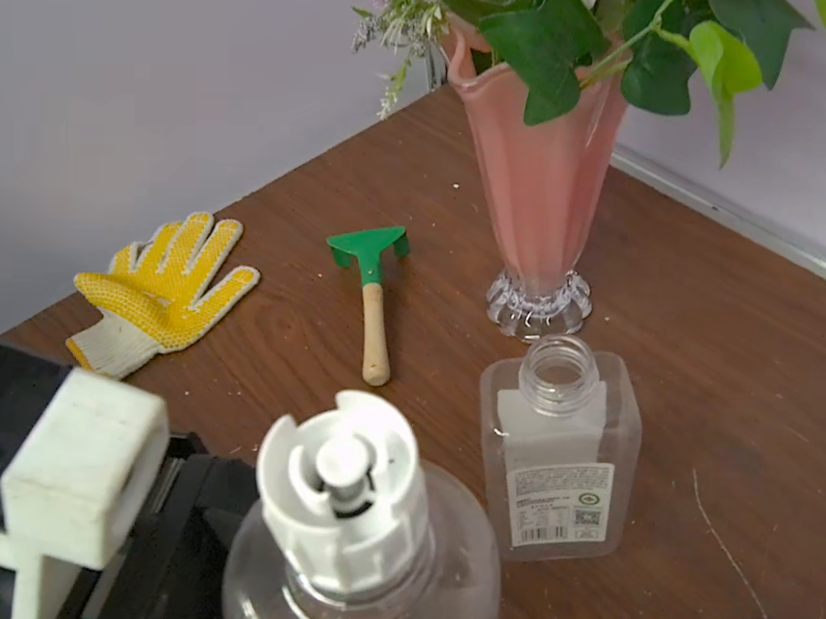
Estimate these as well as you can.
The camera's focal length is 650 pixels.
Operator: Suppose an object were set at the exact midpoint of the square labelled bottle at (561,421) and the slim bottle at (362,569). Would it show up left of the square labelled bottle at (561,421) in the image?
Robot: yes
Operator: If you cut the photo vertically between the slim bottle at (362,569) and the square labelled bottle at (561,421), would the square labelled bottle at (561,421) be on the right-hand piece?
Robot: yes
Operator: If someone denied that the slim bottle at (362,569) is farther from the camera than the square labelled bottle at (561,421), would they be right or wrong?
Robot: right
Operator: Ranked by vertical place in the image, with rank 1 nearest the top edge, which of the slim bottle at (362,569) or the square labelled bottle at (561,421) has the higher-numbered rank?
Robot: the slim bottle
